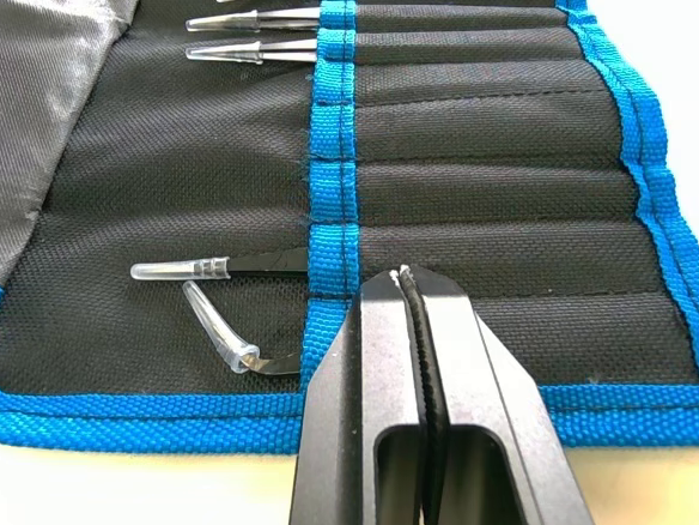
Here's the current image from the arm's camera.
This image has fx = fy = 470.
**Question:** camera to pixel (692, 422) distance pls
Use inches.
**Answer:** 3.3 inches.

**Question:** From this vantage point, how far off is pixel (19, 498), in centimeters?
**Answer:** 8.9 centimeters.

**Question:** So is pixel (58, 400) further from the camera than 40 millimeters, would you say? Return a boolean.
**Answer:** True

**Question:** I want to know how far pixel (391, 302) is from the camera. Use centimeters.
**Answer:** 7.4 centimeters.

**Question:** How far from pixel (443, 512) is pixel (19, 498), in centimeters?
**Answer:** 7.9 centimeters.

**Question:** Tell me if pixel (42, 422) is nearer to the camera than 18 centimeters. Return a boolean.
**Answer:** True

